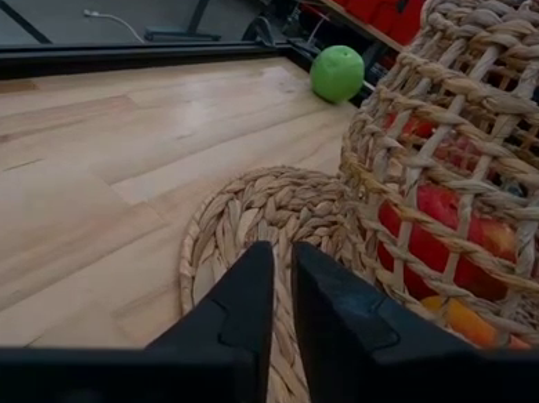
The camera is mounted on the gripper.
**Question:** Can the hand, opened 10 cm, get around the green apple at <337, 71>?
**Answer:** yes

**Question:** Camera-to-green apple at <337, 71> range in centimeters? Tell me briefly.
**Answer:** Maybe 66.0 cm.

